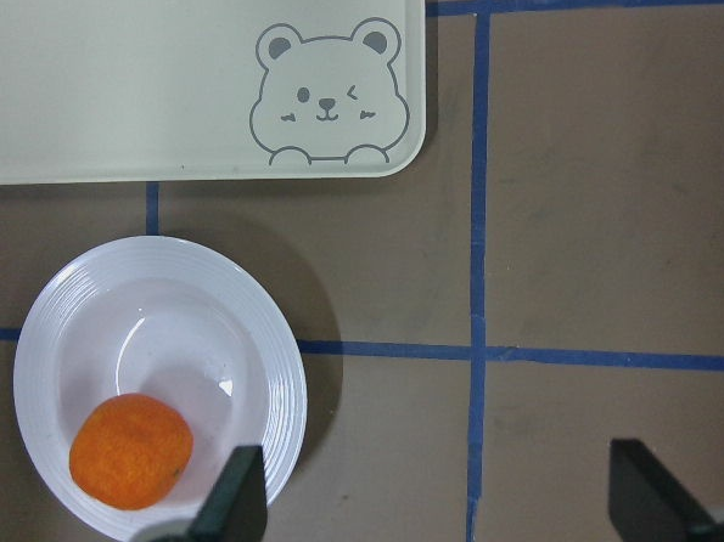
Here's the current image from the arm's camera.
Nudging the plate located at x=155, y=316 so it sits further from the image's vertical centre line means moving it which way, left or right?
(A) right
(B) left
(B)
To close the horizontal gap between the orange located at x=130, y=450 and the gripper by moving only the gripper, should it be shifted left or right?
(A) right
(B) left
(B)
